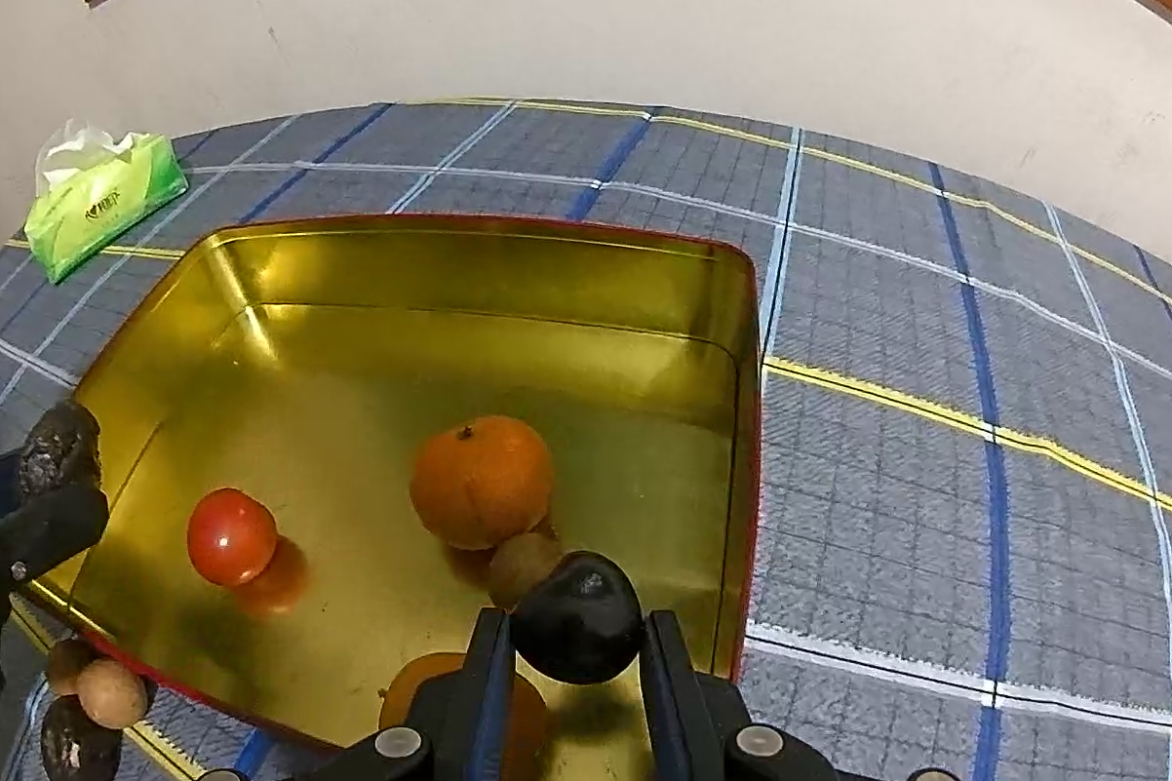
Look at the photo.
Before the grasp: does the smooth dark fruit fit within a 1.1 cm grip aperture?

No.

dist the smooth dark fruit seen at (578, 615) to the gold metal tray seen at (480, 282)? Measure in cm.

15.9 cm.

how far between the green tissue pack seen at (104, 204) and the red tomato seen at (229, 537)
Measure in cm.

36.2 cm.

